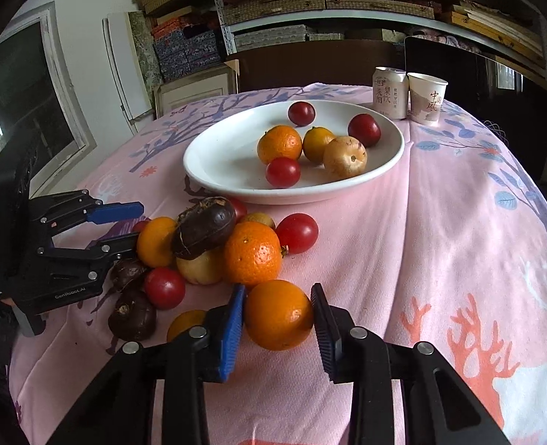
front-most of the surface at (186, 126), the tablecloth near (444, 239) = The tablecloth near (444, 239).
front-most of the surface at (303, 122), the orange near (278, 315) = The orange near (278, 315).
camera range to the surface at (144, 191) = 28.4 centimetres.
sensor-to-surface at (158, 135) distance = 47.3 centimetres.
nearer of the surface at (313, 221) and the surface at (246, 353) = The surface at (246, 353).
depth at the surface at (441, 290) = 11.7 centimetres.
